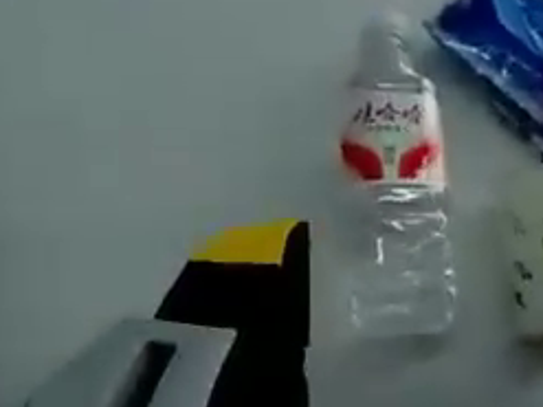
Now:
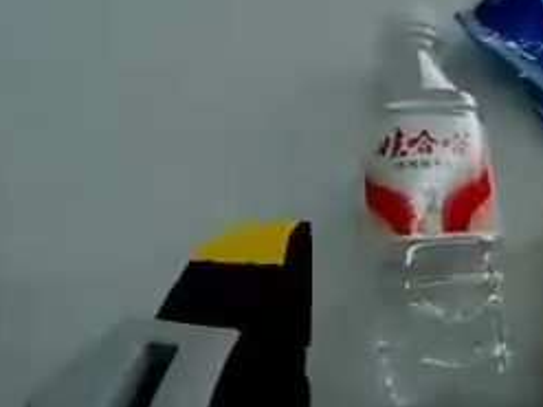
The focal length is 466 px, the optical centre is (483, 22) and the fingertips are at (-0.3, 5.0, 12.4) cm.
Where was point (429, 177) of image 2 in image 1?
[391, 138]
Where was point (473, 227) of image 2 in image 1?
[423, 177]
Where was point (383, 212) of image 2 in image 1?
[354, 163]
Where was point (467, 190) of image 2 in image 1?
[420, 149]
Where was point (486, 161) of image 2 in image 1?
[438, 130]
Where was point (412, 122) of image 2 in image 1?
[379, 96]
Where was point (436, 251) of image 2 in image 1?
[395, 199]
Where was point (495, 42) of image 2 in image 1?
[455, 45]
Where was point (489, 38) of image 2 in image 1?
[450, 41]
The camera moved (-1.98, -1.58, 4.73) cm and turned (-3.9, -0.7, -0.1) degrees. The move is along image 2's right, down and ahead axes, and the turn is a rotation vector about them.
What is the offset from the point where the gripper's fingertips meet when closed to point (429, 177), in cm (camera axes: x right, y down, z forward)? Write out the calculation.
In image 1: (391, 138)
Lens distortion: small
With the camera's turn undone = (391, 138) rotated by (3.9, 0.7, 0.1) degrees = (398, 104)
Disparity in y = 104 - 177 = -73 px
Pixels from centre = 104 - 22 = 82 px
Depth = (focal length × move down - pixels from centre × move ahead) / disparity = (466 × (-1.58) - 82 × 4.73) / (-73) = (-736.28 - 387.86) / (-73) = -1124.14 / (-73) = 15.4 cm
Right of the camera ≈ -1.9 cm
Down from the camera ≈ 5.3 cm
From the fingertips = (right, down, depth) - fingertips = (-1.9, 5.3, 15.4) - (-0.3, 5.0, 12.4) = (-1.6, 0.3, 3.0) cm
Would the fingertips close on that exact spot? no
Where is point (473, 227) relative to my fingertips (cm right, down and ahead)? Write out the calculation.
In image 1: (423, 177)
Lens distortion: significant, but it mostly cancels in the depth
With the camera's turn undone = (423, 177) rotated by (3.9, 0.7, 0.1) degrees = (430, 142)
Disparity in y = 142 - 227 = -85 px
Pixels from centre = 142 - 22 = 120 px
Depth = (focal length × move down - pixels from centre × move ahead) / disparity = (466 × (-1.58) - 120 × 4.73) / (-85) = (-736.28 - 567.6) / (-85) = -1303.88 / (-85) = 15.3 cm
Right of the camera ≈ -0.3 cm
Down from the camera ≈ 7.3 cm
From the fingertips = (right, down, depth) - fingertips = (-0.3, 7.3, 15.3) - (-0.3, 5.0, 12.4) = (0.0, 2.3, 2.9) cm
Would the fingertips close on that exact spot? no
